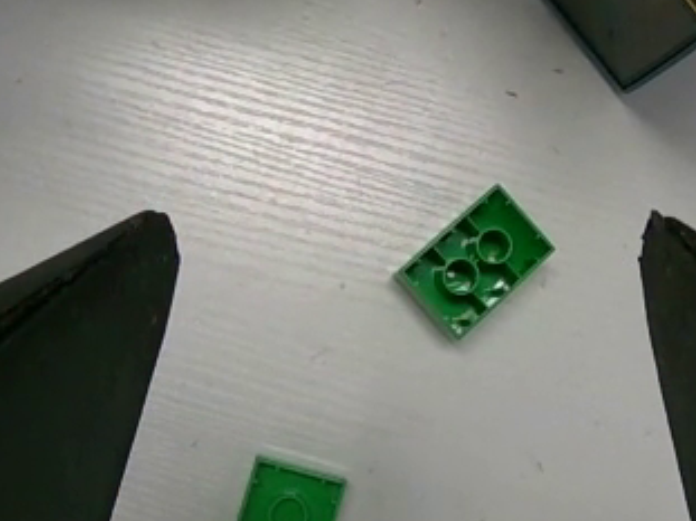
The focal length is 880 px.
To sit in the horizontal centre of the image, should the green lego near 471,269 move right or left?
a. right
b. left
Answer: b
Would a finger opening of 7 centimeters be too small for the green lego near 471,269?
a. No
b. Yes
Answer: a
